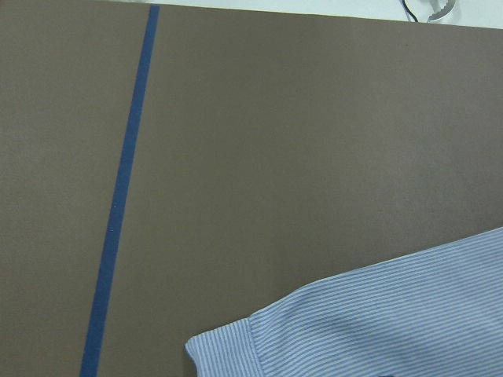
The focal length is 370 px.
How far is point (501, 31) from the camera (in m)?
0.41
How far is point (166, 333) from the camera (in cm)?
23.1
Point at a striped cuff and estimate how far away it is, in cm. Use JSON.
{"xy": [222, 351], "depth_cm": 22.0}
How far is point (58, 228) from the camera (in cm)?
25.7
